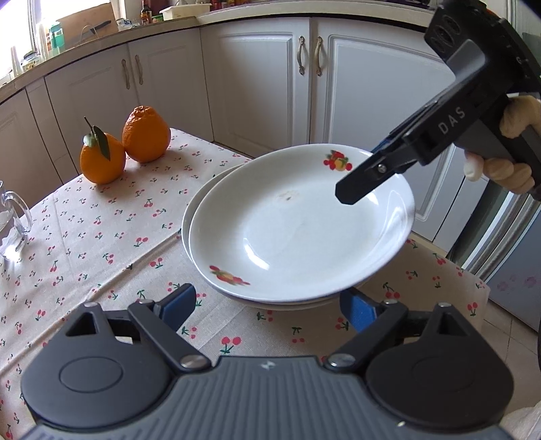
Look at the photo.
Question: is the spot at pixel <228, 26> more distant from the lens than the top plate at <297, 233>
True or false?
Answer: True.

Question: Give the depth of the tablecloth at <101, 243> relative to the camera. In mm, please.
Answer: Estimated at 233 millimetres.

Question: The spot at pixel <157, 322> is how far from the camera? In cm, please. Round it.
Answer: The spot at pixel <157, 322> sits about 8 centimetres away.

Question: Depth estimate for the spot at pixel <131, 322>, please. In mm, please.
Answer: Somewhere near 80 millimetres.

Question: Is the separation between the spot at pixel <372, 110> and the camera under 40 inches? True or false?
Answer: True.

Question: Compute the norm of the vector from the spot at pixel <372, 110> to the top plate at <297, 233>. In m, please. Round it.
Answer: Roughly 0.67 metres in a straight line.

